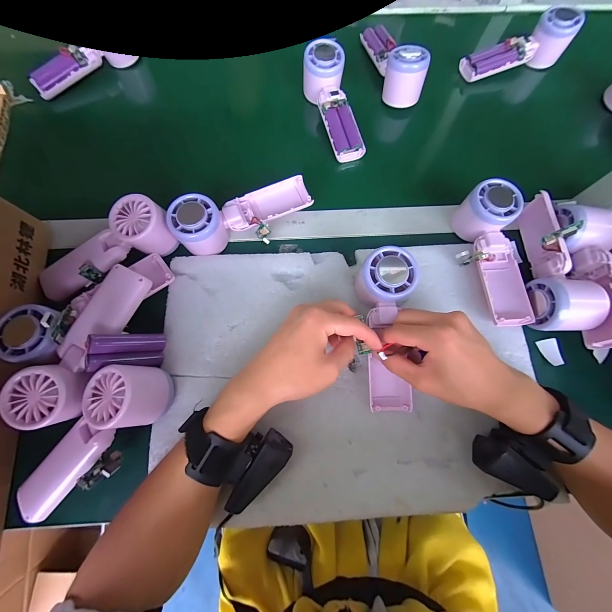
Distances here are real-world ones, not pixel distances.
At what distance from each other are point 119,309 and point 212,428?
0.158 m

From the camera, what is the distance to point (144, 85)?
0.478m

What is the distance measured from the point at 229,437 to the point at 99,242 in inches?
10.34

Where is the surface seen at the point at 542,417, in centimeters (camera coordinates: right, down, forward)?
(19.7, 9.3, 22.9)

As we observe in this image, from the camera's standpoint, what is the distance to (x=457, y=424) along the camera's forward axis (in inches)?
11.13

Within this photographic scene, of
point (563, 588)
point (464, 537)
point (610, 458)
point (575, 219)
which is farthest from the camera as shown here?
point (563, 588)

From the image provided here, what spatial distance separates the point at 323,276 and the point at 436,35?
579 mm

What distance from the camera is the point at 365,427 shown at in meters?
0.283

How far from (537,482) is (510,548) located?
97.8 cm

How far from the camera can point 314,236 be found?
0.356 m

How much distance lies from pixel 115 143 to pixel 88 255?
1.097 feet

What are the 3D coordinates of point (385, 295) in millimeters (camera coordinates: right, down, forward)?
(79, -10, 273)

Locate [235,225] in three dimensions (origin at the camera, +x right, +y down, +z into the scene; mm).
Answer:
(-83, -95, 324)

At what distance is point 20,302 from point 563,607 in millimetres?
1413

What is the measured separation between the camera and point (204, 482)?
0.212m

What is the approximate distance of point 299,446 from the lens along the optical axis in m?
0.278

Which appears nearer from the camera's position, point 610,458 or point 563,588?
point 610,458

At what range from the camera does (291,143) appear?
817mm

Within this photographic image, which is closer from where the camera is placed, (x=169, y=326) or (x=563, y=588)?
(x=169, y=326)

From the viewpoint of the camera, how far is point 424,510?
0.264 metres

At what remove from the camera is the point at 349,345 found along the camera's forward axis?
260mm

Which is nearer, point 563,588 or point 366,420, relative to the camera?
point 366,420

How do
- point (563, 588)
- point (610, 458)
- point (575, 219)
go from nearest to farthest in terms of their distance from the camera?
1. point (610, 458)
2. point (575, 219)
3. point (563, 588)
